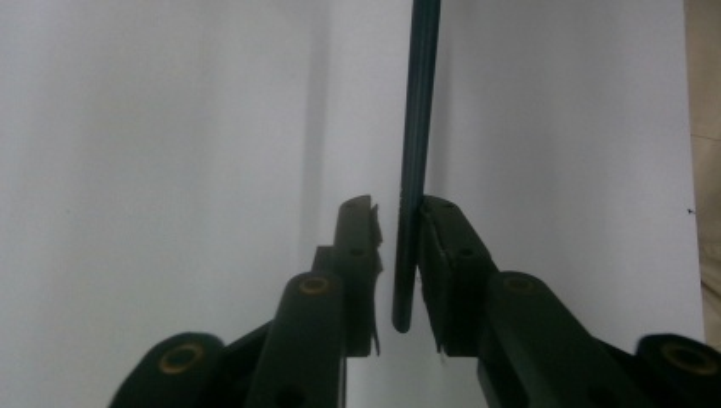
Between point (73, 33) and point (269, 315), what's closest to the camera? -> The closer one is point (269, 315).
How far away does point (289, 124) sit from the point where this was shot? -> Around 16.6 centimeters.
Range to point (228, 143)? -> About 16.5 centimeters from the camera.
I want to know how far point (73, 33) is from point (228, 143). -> They're about 9.7 centimeters apart.
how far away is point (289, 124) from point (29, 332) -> approx 13.9 centimeters
